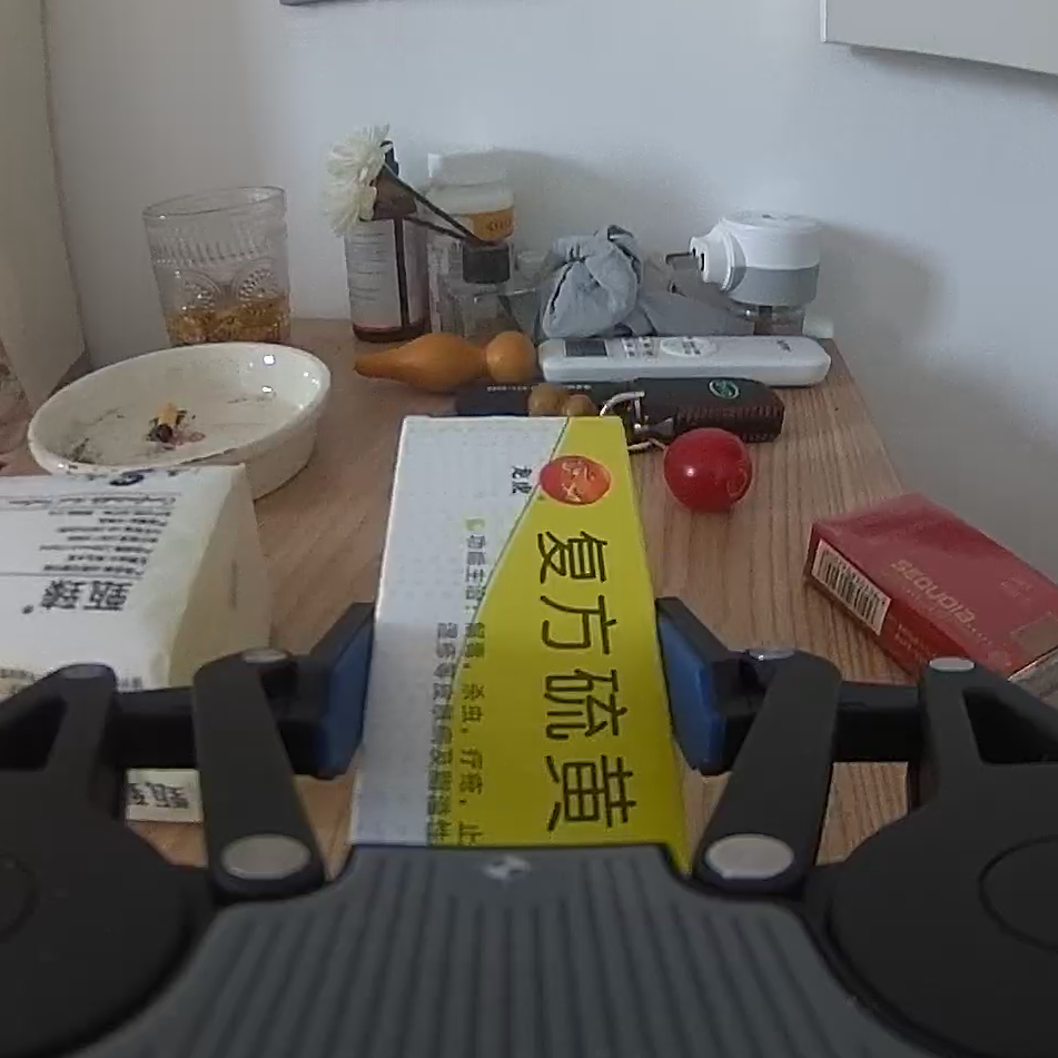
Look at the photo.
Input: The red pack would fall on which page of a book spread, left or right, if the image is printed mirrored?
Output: left
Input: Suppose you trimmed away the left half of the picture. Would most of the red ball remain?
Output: yes
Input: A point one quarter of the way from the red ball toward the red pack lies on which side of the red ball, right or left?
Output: right
